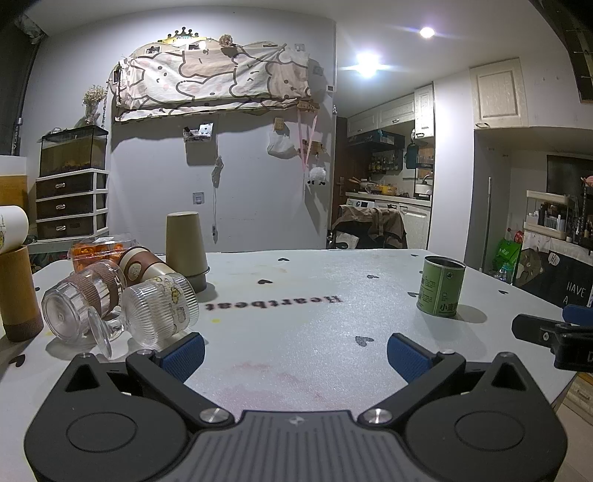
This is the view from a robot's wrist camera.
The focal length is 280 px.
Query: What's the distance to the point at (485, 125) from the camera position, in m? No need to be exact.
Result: 1.30 m
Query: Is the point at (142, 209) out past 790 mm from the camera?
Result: yes
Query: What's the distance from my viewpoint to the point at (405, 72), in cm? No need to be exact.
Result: 166 cm
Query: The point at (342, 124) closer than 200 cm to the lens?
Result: no
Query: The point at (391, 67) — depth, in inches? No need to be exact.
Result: 64 in
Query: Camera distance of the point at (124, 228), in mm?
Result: 1127 mm
